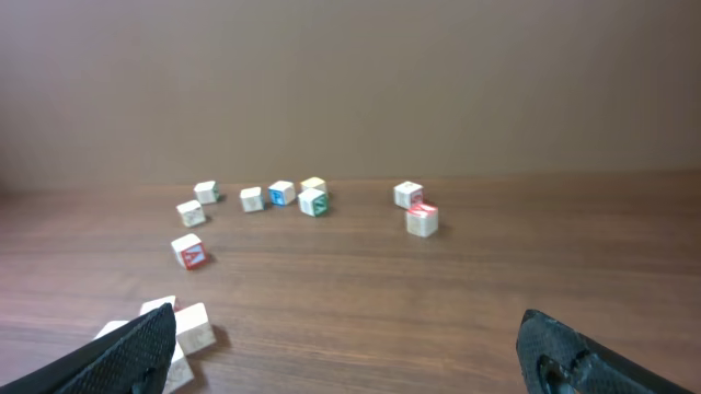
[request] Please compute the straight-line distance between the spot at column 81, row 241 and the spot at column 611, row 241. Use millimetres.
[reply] 742 mm
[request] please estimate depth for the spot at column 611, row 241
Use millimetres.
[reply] 397 mm
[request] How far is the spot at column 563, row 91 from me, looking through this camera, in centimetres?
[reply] 51.3 cm
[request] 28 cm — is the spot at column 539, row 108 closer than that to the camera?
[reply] No
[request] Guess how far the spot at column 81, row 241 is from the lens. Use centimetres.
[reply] 56.3 cm
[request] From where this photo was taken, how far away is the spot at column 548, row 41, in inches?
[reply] 19.2 in
